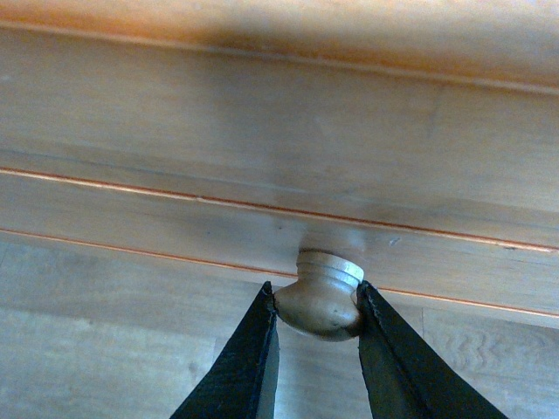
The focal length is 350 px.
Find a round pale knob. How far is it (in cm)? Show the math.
Position in the image: (325, 301)
Endpoints: (309, 334), (335, 256)
Apparent span = √((335 - 309)² + (334 - 256)²) = 82 px
Actual span ≈ 2.0 cm
Depth = focal length · actual span / apparent span = 350 · 2.0 / 82 = 8.5 cm
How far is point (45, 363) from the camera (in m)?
0.394
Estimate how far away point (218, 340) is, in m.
0.401
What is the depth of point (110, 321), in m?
0.409
